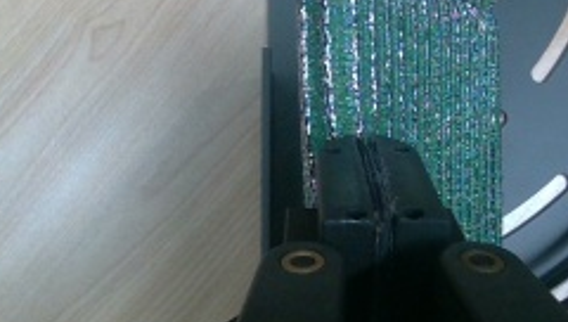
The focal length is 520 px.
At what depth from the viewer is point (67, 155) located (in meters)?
0.22

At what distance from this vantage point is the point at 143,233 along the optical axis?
218 mm

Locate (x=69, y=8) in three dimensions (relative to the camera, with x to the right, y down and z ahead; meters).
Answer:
(-0.091, -0.065, 0.224)

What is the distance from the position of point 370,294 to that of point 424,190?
2.1 cm

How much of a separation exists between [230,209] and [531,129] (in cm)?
13.5

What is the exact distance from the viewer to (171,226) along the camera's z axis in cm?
21.8

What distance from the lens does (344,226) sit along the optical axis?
8.0 centimetres

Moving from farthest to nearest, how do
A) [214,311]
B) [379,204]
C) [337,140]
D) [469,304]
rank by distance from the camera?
[214,311] > [337,140] > [379,204] > [469,304]

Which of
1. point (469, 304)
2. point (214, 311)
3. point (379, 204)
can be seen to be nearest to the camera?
point (469, 304)

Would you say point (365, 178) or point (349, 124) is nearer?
point (365, 178)

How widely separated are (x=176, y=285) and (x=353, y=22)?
0.14 meters

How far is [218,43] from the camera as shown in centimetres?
22.3

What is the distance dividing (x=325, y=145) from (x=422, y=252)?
0.139 ft

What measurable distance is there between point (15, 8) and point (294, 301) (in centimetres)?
21.3

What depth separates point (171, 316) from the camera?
216 mm

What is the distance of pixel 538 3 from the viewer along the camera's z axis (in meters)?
0.22

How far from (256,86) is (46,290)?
121mm

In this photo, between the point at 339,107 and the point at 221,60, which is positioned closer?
the point at 339,107

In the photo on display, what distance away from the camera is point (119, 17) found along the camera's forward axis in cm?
22.4

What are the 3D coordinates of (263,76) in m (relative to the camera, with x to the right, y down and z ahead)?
(-0.008, -0.036, 0.221)

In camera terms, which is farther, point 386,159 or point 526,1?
point 526,1

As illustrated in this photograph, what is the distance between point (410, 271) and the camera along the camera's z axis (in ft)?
0.27

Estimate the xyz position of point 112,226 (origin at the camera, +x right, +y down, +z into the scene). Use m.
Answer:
(-0.071, 0.027, 0.218)
